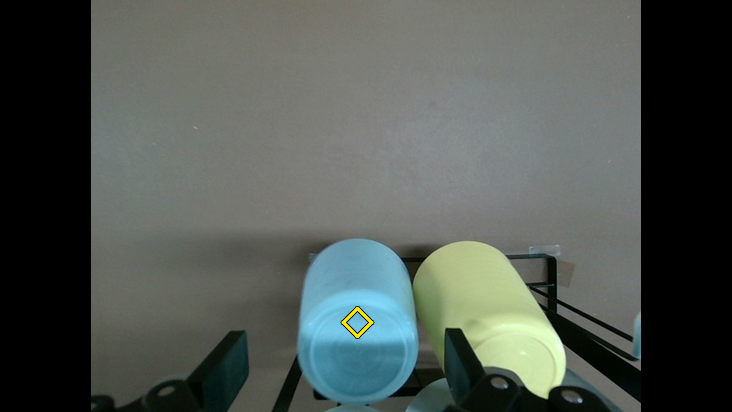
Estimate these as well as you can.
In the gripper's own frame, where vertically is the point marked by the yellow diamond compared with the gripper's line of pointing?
0.8 cm up.
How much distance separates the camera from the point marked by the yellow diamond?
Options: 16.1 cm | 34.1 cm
16.1 cm
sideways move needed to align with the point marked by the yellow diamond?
0.5 cm to the right.
